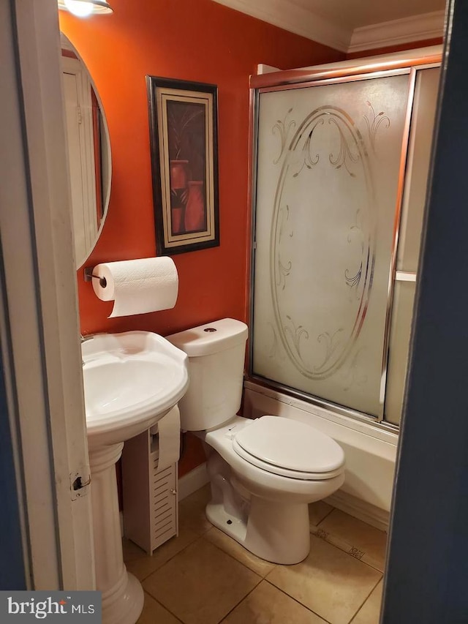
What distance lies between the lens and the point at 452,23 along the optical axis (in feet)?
1.40

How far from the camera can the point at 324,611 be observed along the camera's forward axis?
1.77 m

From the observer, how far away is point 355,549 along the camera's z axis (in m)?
2.05

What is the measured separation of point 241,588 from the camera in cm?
186

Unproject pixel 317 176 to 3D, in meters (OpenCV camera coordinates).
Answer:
(0.35, -0.56, 2.07)

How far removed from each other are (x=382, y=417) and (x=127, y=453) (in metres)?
1.05

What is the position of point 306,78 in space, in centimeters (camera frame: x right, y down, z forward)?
(29, -94, 201)

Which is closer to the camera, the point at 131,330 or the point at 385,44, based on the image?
the point at 131,330

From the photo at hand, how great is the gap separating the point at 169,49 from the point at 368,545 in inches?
83.4

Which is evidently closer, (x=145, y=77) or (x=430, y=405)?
(x=430, y=405)

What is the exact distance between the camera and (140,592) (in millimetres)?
1798

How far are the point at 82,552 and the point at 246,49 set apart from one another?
196 centimetres

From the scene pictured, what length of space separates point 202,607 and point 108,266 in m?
1.26

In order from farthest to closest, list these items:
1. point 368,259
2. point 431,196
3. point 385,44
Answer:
point 385,44
point 368,259
point 431,196

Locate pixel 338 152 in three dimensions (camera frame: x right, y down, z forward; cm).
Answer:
(42, -64, 198)

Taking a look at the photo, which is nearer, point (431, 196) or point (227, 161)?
point (431, 196)

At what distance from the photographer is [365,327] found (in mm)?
2055

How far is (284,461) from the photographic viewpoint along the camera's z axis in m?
1.82

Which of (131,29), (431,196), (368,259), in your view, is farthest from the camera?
(368,259)

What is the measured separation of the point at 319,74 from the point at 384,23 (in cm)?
69

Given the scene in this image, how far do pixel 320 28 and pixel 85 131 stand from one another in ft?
4.46

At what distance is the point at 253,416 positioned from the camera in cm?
245

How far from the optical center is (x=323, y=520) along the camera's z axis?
7.32 ft
